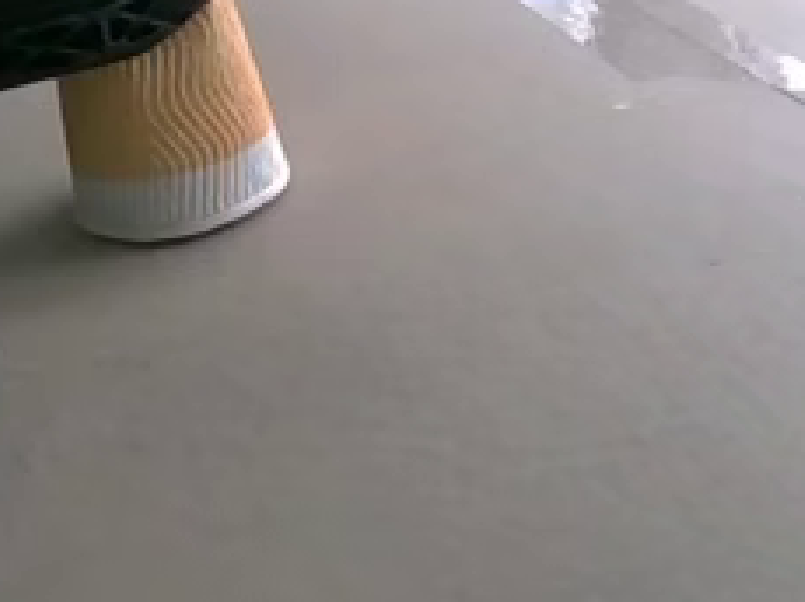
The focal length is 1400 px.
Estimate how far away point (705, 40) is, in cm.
53.4
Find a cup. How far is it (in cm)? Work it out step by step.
Location: (169, 131)
Edges: (65, 111), (254, 59)
Span in pixels = √((254 - 65)² + (111 - 59)²) = 196 px
Physical span ≈ 6.1 cm
Depth = focal length · physical span / span in pixels = 1400 · 6.1 / 196 = 43.6 cm
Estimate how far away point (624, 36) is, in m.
0.550
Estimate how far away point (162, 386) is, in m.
0.373
